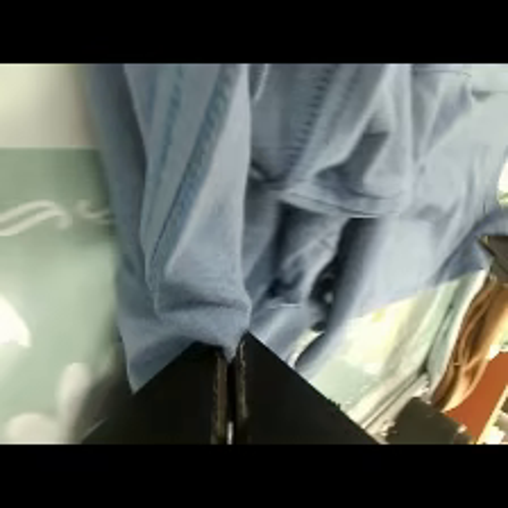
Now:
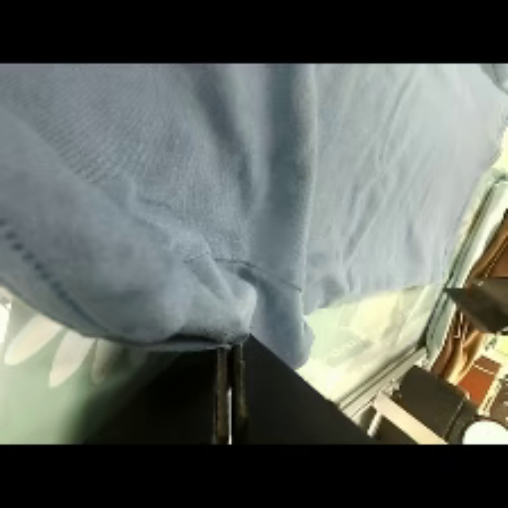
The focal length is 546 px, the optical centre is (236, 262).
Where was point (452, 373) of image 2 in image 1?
[454, 395]
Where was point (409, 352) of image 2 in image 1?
[409, 381]
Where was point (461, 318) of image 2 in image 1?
[463, 343]
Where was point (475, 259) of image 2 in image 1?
[473, 292]
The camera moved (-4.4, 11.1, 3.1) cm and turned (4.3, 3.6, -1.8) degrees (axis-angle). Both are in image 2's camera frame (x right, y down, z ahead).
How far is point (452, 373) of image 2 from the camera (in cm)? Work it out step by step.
Same point in image 1: (454, 395)
Lens distortion: small
Without the rotation = (454, 395) rotated by (-4.3, -3.6, 1.8) degrees = (414, 442)
Shift in y = 442 - 373 = 69 px
Pixels from centre = 442 - 262 = 180 px
Depth = (focal length * move down - pixels from centre * move ahead) / shift = (546 * 11.1 - 180 * 3.1) / 69 = (6060.6 - 558) / 69 = 5502.6 / 69 = 79.7 cm
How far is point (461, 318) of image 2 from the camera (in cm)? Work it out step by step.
Same point in image 1: (463, 343)
Lens distortion: small
Without the rotation = (463, 343) rotated by (-4.3, -3.6, 1.8) degrees = (423, 390)
Shift in y = 390 - 318 = 72 px
Pixels from centre = 390 - 262 = 128 px
Depth = (focal length * move down - pixels from centre * move ahead) / shift = (546 * 11.1 - 128 * 3.1) / 72 = (6060.6 - 396.8) / 72 = 5663.8 / 72 = 78.7 cm
